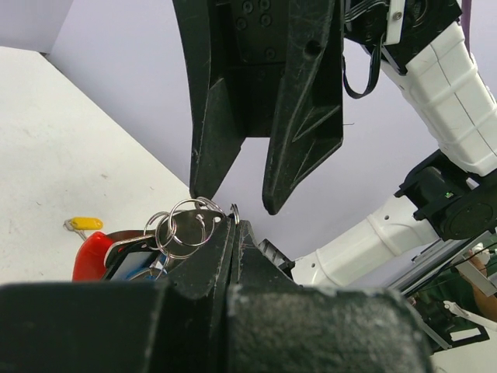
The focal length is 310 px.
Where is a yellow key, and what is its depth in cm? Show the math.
Position in the image: (78, 223)
Endpoints: (71, 223), (102, 223)
Span in pixels = 102 − 71 = 31 px
Actual span ≈ 4.6 cm
Distance = focal length × actual span ÷ span in pixels = 310 × 4.6 ÷ 31 = 46.0 cm
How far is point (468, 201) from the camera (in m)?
0.344
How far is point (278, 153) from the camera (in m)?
0.144
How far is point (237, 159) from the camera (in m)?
0.746
